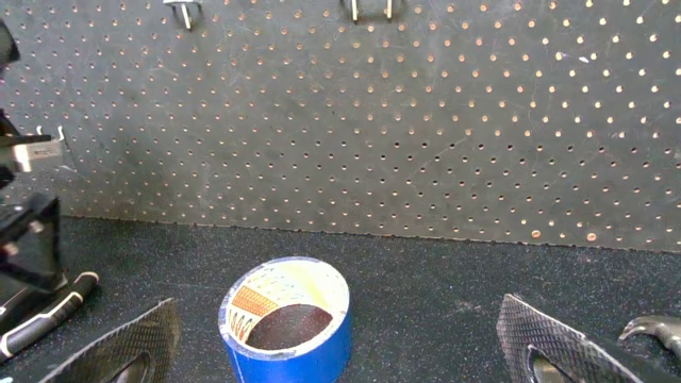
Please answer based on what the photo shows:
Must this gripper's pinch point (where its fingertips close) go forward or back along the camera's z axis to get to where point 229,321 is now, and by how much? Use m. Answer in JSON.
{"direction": "forward", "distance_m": 0.127}

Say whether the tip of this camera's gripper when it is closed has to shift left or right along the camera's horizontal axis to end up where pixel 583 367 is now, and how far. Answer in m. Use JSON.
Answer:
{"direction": "right", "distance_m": 0.047}

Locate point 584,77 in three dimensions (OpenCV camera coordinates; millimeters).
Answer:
(202, -96, 283)

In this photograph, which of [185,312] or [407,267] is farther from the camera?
[407,267]

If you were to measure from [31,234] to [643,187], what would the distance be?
51.1cm

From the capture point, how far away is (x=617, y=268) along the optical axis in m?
0.322

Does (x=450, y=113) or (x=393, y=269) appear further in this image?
(x=393, y=269)

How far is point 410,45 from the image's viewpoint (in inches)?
11.64

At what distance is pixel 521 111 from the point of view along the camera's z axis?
302mm

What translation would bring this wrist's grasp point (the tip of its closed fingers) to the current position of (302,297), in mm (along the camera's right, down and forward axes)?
(-30, 55, 193)

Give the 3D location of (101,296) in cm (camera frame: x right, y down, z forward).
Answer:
(-22.1, 9.5, 32.2)

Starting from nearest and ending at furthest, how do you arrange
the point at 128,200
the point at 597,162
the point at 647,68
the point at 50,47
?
1. the point at 647,68
2. the point at 597,162
3. the point at 50,47
4. the point at 128,200

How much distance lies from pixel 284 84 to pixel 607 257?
0.353m

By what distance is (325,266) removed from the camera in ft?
0.882

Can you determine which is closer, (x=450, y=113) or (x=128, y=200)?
(x=450, y=113)

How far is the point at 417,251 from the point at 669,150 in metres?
0.232

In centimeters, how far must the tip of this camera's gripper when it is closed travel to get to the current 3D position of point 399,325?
20.1

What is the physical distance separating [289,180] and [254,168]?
0.040m

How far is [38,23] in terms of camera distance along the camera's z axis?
345 millimetres

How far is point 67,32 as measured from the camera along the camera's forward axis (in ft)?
1.130

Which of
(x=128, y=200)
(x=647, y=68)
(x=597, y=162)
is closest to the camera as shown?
(x=647, y=68)

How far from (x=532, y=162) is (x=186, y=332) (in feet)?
1.107

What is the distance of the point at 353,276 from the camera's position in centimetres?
33.1

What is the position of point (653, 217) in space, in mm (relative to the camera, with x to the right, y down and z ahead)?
(294, 21, 323)

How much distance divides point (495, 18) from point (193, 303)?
350 mm

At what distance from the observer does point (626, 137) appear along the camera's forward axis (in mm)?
297

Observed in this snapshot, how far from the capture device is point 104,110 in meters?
0.375
